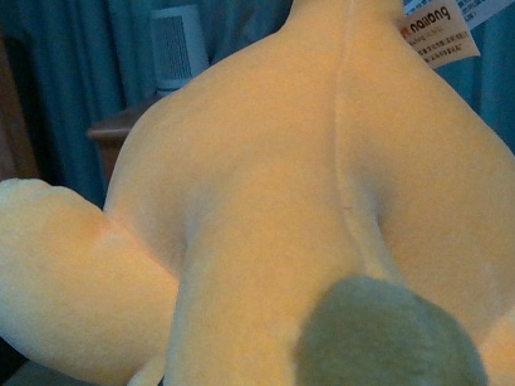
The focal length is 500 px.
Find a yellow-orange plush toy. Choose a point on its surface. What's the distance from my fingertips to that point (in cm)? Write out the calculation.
Where the fingertips would meet: at (269, 304), depth ≈ 10.0 cm
Yellow-orange plush toy: at (309, 249), depth ≈ 6.9 cm
Ahead = object depth - fingertip depth = 6.9 - 10.0 = -3.1 cm
Right of the fingertips ≈ 0.3 cm
Down from the fingertips ≈ -1.5 cm
Straight-line distance = √(ahead² + right² + down²) = √((-3.1)² + 0.3² + (-1.5)²) = 3.5 cm
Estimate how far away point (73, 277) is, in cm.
11.8
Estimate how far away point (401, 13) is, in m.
0.144
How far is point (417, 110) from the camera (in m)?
0.118
